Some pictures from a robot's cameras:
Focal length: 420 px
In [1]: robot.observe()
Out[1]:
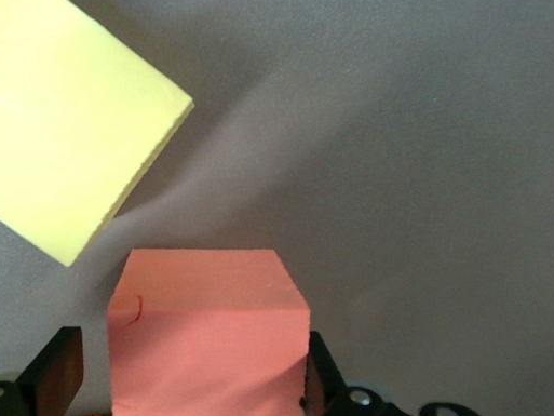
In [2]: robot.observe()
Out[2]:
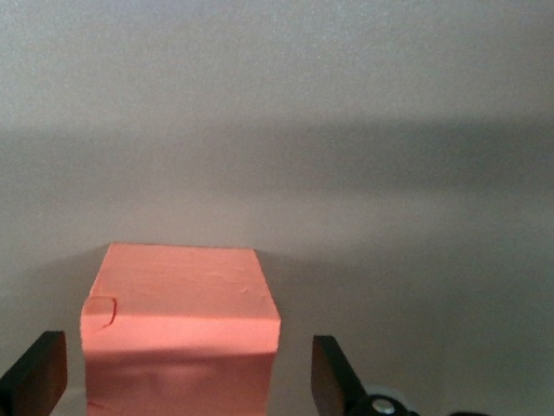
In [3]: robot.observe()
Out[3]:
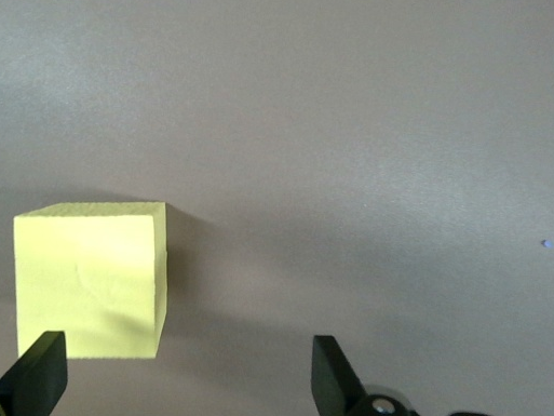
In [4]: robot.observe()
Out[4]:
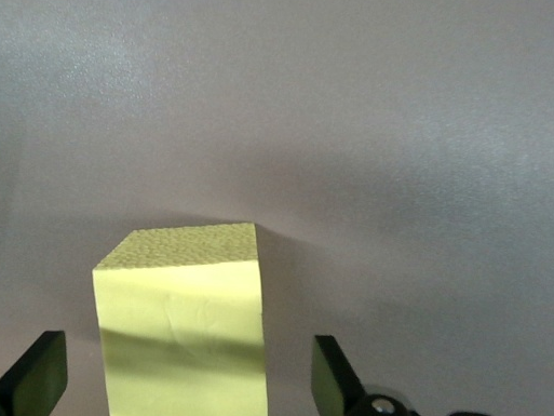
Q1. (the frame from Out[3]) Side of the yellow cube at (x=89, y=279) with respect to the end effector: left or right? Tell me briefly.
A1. The yellow cube at (x=89, y=279)? left.

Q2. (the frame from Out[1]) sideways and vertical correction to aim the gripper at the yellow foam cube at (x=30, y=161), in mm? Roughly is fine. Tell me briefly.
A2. 41 mm left and 76 mm up, roughly.

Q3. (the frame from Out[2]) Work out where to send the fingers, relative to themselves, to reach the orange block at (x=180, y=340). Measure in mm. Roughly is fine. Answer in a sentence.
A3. The move is 0 mm left, 23 mm up and 36 mm back.

